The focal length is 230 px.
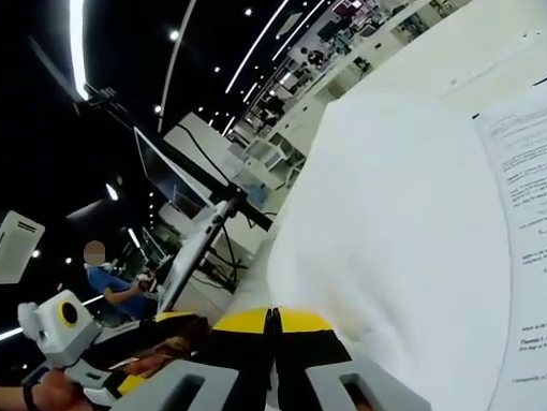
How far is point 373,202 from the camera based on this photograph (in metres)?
0.27

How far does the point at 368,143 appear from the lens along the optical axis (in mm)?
399

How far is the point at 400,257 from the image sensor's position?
178mm

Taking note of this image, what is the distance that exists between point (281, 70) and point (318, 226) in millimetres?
5894

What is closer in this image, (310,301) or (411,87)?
(310,301)

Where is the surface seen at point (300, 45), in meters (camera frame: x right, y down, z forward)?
(0.727, -4.117, 4.767)

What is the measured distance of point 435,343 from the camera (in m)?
0.10

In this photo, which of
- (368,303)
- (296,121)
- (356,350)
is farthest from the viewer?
(296,121)

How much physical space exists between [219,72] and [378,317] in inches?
212.50

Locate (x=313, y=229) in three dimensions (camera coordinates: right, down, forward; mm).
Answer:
(65, 38, 363)

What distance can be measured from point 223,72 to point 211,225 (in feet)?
17.24

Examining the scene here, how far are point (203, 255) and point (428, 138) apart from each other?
42.1 cm

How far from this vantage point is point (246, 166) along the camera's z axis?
3.61 metres

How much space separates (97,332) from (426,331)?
315 millimetres

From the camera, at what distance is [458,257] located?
0.400 ft

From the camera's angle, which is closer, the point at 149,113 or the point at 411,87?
the point at 411,87

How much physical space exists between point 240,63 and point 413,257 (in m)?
5.66

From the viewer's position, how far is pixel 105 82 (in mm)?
2082

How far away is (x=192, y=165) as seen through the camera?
540mm

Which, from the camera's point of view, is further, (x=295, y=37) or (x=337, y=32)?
(x=295, y=37)

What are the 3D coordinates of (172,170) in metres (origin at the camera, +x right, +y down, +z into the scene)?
(-0.197, -0.070, 0.409)

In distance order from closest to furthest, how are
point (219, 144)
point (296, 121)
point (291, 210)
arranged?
point (291, 210)
point (296, 121)
point (219, 144)

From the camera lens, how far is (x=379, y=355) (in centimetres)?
12.6
